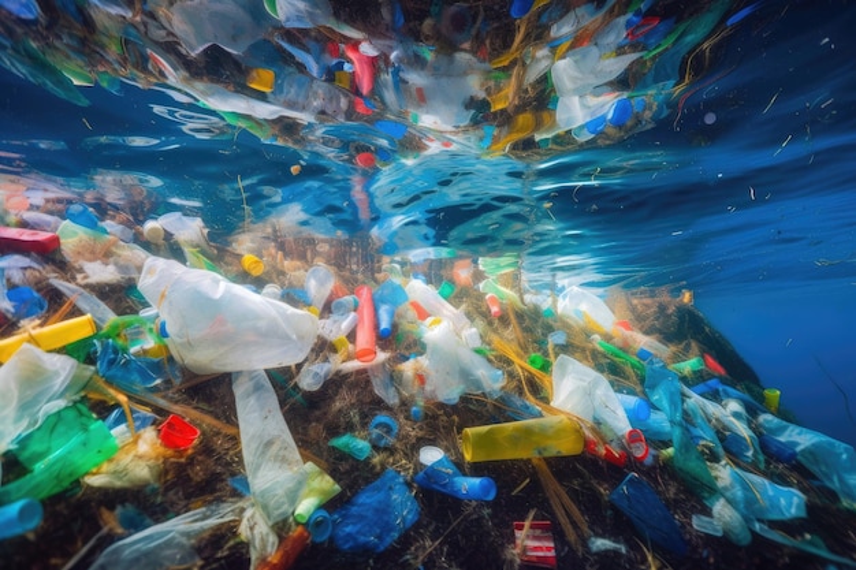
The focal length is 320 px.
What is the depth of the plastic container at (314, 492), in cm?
194.6
